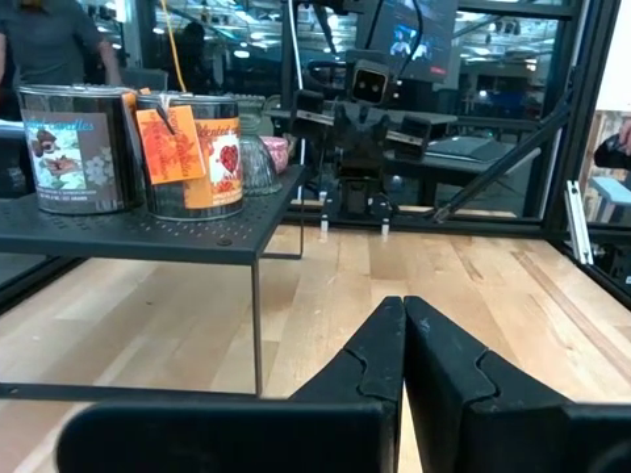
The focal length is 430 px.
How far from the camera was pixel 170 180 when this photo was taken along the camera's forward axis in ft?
1.03

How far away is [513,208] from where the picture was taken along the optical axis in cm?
76.6

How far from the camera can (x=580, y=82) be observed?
637 millimetres

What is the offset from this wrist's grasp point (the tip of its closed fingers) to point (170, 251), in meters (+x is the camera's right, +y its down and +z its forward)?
(-0.116, -0.010, 0.182)

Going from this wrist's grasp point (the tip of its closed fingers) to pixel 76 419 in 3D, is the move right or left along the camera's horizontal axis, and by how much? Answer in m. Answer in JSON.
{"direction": "left", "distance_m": 0.042}

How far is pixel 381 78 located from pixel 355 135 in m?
0.10

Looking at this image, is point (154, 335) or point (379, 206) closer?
point (154, 335)

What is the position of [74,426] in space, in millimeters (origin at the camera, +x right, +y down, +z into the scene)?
(-20, 16, 38)

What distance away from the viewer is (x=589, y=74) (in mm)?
628

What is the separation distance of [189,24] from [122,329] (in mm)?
3424

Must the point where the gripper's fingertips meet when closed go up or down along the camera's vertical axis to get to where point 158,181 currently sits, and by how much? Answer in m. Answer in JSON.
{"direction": "up", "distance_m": 0.058}

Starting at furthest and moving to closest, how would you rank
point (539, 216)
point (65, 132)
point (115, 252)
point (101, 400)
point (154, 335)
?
point (539, 216) → point (154, 335) → point (101, 400) → point (65, 132) → point (115, 252)

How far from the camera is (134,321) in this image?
45.7cm

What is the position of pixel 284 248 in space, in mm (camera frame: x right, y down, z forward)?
(-45, 19, 660)

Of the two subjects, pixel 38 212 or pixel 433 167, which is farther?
pixel 433 167

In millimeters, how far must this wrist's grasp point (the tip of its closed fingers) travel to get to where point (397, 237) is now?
633

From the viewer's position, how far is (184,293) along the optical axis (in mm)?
518

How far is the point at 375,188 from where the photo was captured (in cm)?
75.3

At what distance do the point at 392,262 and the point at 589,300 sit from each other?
0.884 feet

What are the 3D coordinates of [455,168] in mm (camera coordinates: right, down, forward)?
(361, -174, 1063)

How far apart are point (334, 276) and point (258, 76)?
323.4cm

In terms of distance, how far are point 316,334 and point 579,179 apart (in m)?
0.56

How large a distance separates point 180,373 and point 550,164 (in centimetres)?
69.1

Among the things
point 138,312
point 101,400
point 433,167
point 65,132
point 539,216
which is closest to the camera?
point 65,132

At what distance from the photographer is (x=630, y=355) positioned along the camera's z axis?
0.41 m

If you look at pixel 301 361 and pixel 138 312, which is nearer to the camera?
pixel 301 361

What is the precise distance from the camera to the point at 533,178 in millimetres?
733
